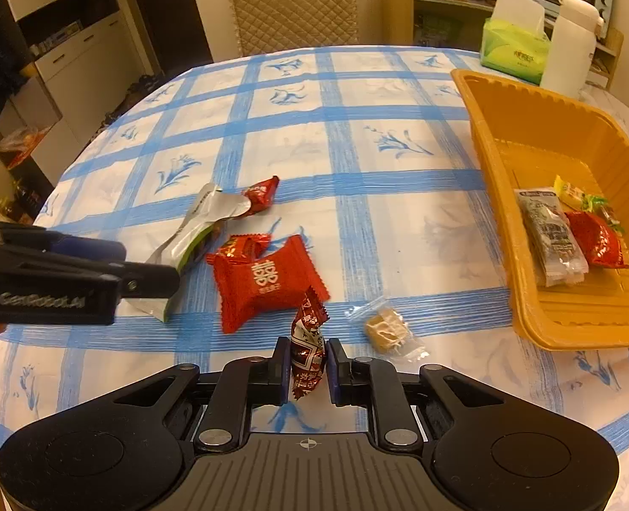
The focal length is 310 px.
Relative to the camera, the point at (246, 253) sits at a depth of 20.7 cm.
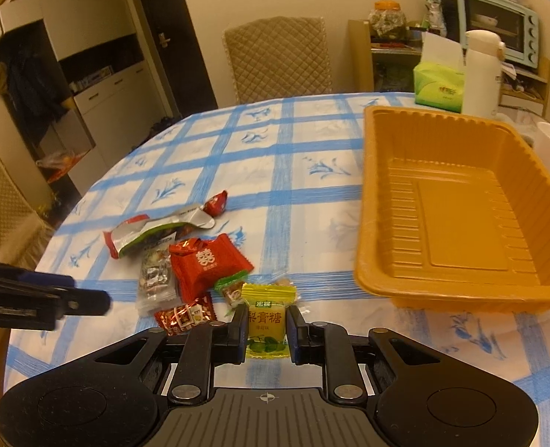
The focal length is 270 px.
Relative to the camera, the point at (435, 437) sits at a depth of 3.5 cm.
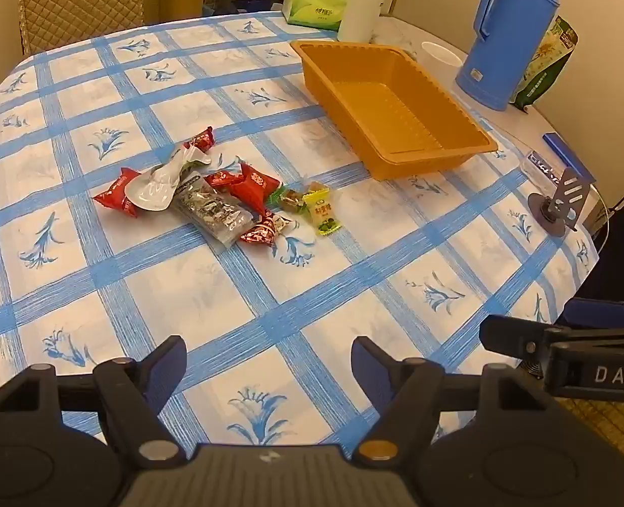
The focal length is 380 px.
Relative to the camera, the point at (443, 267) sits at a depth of 40.6 cm.
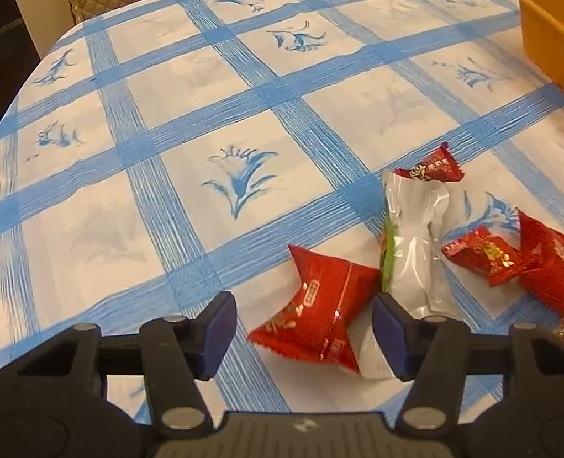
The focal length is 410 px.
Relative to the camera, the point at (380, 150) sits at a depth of 26.6 cm.
